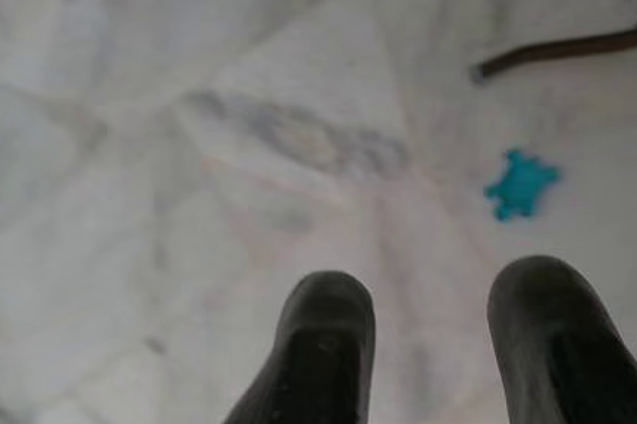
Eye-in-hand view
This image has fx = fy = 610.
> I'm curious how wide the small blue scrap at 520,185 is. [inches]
~2.5 inches
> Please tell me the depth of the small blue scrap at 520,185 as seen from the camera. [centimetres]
~77.1 centimetres
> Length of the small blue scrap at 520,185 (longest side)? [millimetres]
~100 millimetres
